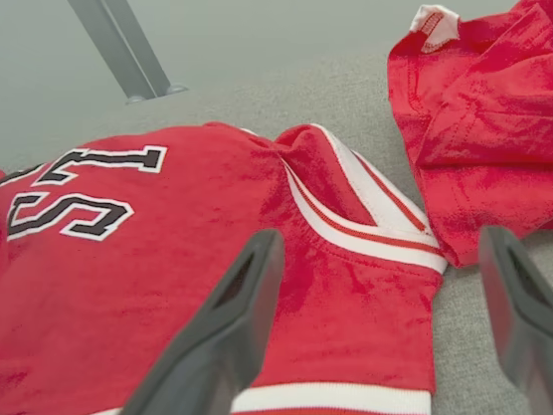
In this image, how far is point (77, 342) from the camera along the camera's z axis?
0.213m

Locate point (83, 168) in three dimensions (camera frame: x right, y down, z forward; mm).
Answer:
(-92, -19, 255)

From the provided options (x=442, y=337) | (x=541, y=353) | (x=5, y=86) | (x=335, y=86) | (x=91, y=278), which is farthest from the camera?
(x=5, y=86)

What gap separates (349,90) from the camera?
14.56 inches

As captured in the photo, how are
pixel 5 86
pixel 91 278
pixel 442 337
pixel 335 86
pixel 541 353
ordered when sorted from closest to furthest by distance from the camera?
pixel 541 353, pixel 442 337, pixel 91 278, pixel 335 86, pixel 5 86

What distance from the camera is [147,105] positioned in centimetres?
46.9

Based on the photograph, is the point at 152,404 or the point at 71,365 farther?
the point at 71,365

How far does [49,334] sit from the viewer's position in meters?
0.217

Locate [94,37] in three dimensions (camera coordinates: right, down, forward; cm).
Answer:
(-26.8, -25.5, 78.3)

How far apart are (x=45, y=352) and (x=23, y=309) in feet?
0.071

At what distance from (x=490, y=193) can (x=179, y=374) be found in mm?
171

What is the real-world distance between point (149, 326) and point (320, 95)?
0.228m

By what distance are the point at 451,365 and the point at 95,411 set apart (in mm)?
138

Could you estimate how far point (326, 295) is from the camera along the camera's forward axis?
219 millimetres

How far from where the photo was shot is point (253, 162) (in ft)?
0.749

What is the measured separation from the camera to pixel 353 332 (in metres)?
0.199

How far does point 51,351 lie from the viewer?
0.704 feet

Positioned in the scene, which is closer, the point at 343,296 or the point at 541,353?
the point at 541,353

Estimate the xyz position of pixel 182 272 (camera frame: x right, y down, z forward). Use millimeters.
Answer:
(-40, 28, 223)

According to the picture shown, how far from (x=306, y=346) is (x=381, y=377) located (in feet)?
0.111

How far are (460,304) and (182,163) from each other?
0.141 m

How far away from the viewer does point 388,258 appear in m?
0.216

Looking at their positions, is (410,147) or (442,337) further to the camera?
(410,147)
